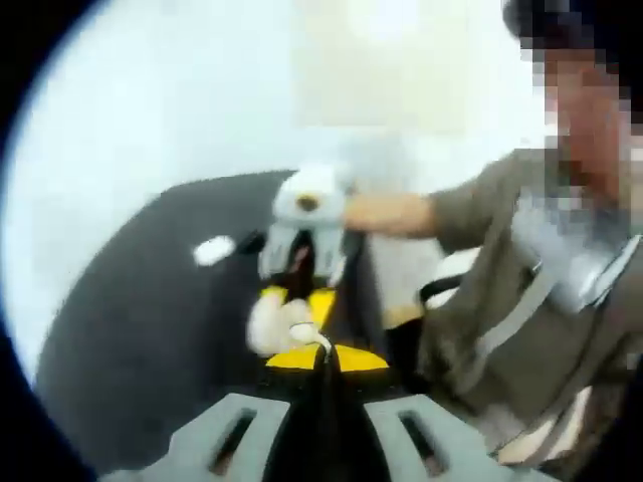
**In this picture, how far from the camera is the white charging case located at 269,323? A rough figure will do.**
Approximately 17 cm

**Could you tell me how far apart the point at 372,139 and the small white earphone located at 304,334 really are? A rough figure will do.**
Approximately 63 cm

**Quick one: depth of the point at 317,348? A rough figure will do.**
Approximately 10 cm

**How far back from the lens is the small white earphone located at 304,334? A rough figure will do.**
Approximately 12 cm

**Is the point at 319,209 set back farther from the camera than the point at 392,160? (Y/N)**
N

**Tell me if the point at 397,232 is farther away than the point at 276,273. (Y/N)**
Y

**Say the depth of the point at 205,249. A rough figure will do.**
Approximately 29 cm

